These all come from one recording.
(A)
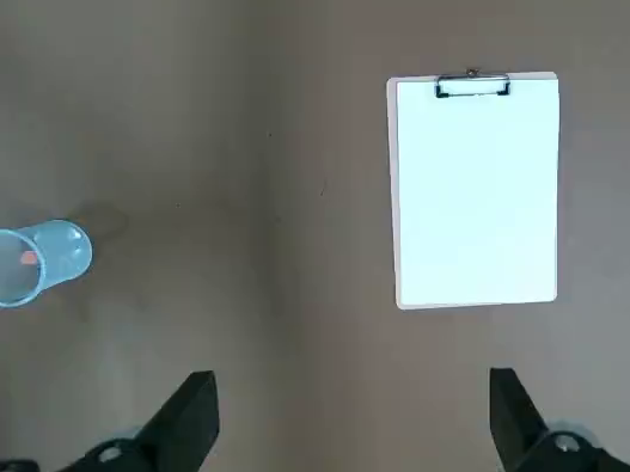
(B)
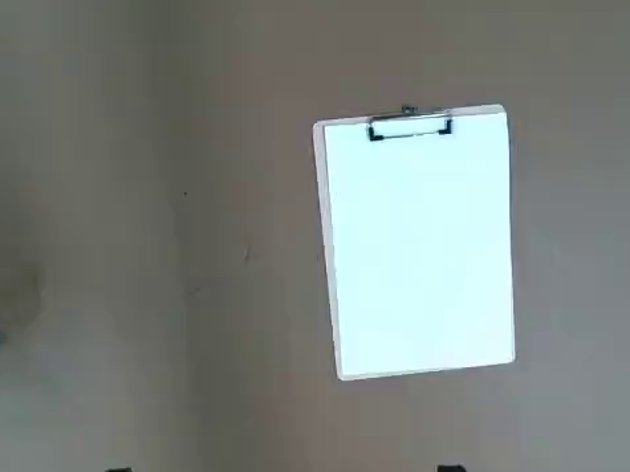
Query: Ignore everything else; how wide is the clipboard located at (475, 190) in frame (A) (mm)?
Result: 222 millimetres
